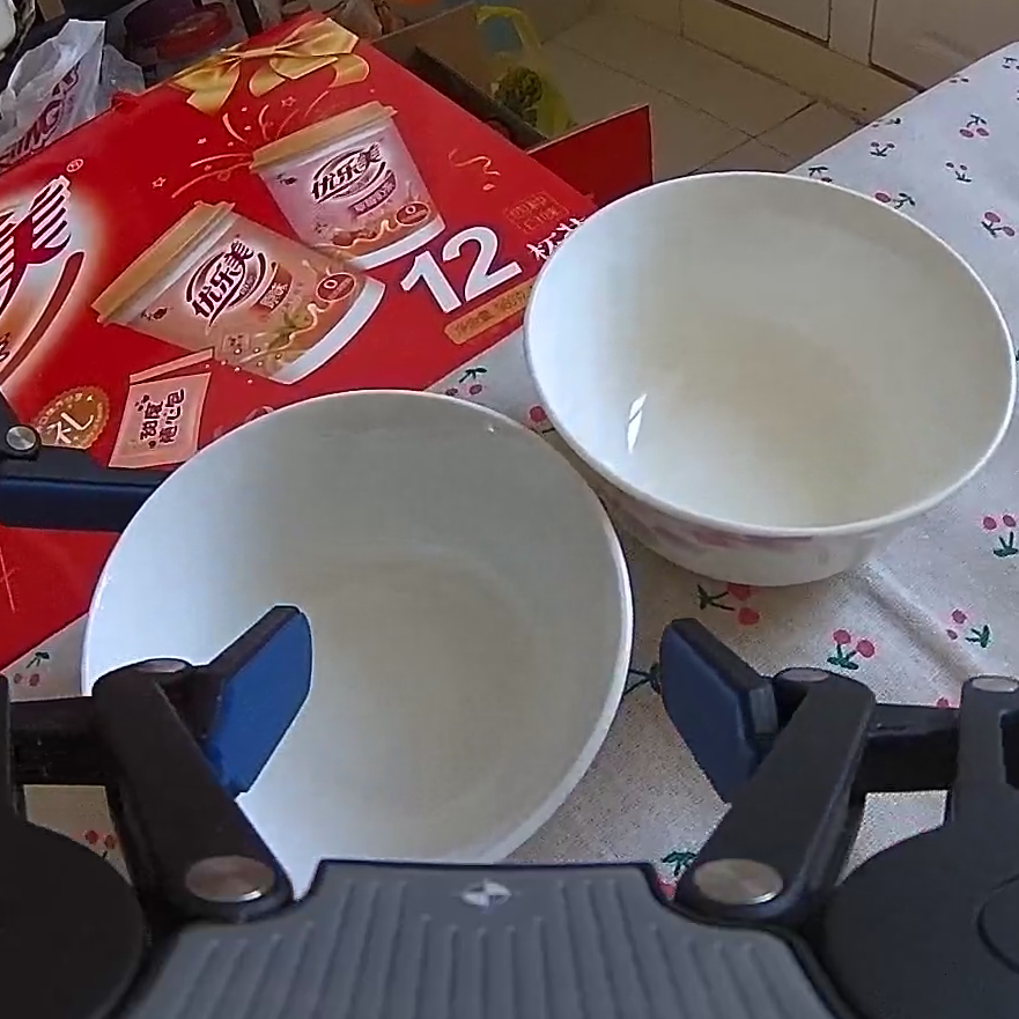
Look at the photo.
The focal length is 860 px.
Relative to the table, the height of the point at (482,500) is 1.6 inches.
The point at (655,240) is 1.8 inches above the table.
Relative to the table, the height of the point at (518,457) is 2.0 inches.
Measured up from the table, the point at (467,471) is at 1.7 inches.
